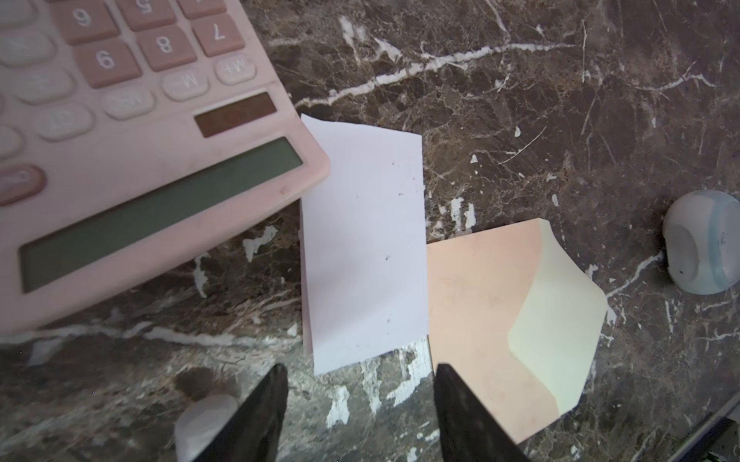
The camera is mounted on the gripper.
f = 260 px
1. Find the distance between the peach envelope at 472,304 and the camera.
Somewhere near 7 inches.
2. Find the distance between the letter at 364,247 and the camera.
Somewhere near 6 inches.
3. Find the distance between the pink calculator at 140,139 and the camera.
Somewhere near 4 inches.
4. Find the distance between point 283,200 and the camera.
Somewhere near 4 inches.
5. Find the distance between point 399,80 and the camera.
Somewhere near 7 inches.
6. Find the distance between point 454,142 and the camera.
Somewhere near 7 inches.
